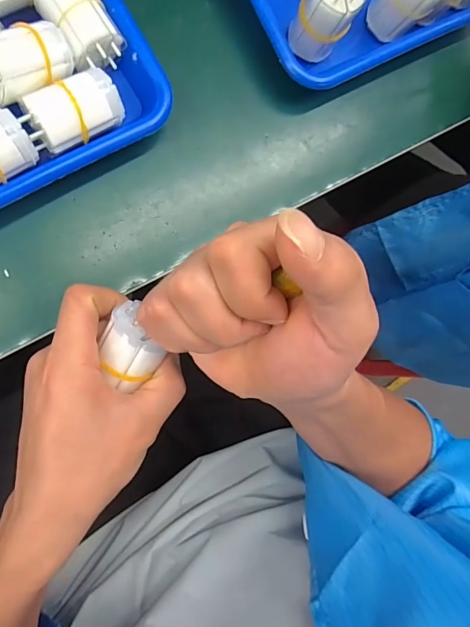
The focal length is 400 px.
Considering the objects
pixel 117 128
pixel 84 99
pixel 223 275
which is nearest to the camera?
pixel 223 275

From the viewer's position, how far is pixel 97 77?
9.54 inches

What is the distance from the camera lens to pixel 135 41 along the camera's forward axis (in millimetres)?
264

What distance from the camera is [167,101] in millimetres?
272

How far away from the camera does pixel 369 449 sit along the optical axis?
0.948 ft

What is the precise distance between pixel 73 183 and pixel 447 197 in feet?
1.583

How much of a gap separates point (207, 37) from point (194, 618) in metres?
0.433

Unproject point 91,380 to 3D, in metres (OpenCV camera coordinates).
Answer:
(-0.075, 0.034, 0.207)

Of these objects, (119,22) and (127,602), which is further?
(127,602)

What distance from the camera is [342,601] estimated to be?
265mm

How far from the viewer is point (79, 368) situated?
204mm

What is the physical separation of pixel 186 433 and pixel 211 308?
12.13 inches

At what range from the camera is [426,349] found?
0.762 m

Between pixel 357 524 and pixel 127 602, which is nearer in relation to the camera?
pixel 357 524

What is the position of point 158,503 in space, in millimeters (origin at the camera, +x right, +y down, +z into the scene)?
(-73, 176, 387)

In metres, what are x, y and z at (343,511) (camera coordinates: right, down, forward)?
(0.071, 0.132, 0.291)

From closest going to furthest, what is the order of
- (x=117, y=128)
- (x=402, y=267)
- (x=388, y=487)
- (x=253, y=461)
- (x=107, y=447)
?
(x=107, y=447) → (x=117, y=128) → (x=388, y=487) → (x=253, y=461) → (x=402, y=267)

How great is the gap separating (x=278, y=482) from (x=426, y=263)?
15.26 inches

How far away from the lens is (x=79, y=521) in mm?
210

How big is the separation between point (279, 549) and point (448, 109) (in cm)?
40.8

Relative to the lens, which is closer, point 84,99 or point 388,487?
point 84,99

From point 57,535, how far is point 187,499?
0.640 feet

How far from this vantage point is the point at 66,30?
0.793 feet
